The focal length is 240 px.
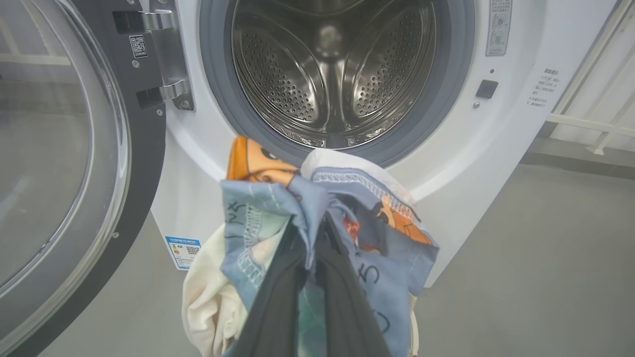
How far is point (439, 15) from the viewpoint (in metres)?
0.27

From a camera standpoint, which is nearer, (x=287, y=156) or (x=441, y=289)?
(x=287, y=156)

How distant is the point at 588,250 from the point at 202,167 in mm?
1090

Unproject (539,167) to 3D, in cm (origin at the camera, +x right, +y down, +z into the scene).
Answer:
(103.5, -1.9, 111.0)

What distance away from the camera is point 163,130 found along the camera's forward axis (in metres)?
0.29

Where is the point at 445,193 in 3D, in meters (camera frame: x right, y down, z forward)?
(0.205, 0.034, 0.389)

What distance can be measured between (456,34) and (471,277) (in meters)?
0.58

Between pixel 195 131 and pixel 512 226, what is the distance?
931mm

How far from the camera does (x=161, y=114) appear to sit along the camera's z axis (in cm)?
27.9

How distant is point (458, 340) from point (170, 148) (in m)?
0.63

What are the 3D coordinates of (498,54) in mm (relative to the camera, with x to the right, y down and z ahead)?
(216, -140, 284)

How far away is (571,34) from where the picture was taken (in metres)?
0.26

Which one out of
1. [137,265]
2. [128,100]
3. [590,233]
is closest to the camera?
[128,100]

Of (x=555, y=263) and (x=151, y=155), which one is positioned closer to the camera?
(x=151, y=155)

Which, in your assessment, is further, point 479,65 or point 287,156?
point 287,156

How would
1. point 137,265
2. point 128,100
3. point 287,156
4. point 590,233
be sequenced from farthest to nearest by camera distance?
point 590,233
point 137,265
point 287,156
point 128,100

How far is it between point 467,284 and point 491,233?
236 millimetres

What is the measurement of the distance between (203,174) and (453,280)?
2.012ft

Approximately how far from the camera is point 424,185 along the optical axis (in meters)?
0.39

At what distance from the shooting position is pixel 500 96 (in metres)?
0.31

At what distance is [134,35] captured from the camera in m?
0.23

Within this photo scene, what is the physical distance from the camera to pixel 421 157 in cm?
37.1

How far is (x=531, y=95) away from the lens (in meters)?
0.30
